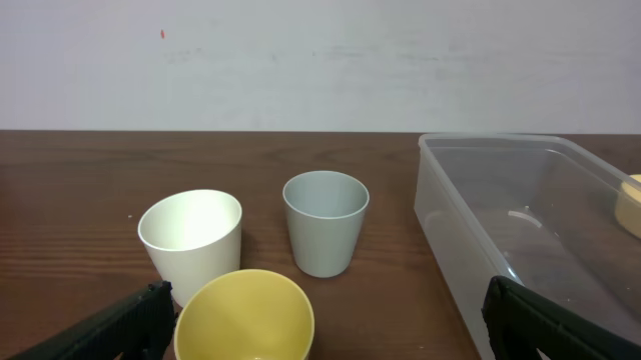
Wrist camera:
Query: Looking at this photo, is pixel x=430, y=233 or pixel x=570, y=71 farther from where the picture was taken?
Result: pixel x=570, y=71
Query: Can you tell me whether pixel x=466, y=171 or pixel x=466, y=83 is closer to the camera?
Result: pixel x=466, y=171
Query: Which of the two, pixel x=57, y=146 or pixel x=199, y=342, is further from the camera?
Result: pixel x=57, y=146
Query: Need depth of pixel x=8, y=100 from the camera. I need it in centimeters.
Result: roughly 54 cm
Query: Between pixel x=199, y=342 and pixel x=570, y=71, how far is it (centimeters)?
Result: roughly 69 cm
